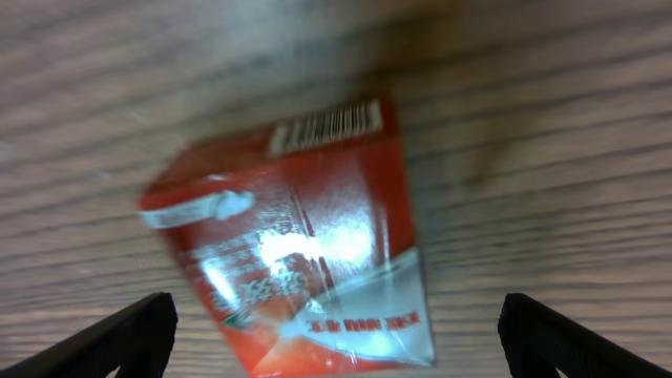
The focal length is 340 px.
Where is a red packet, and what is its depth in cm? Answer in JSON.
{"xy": [276, 209], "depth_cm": 8.8}
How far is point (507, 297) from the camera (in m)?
0.091
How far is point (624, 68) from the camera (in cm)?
9.4
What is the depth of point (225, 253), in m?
0.096
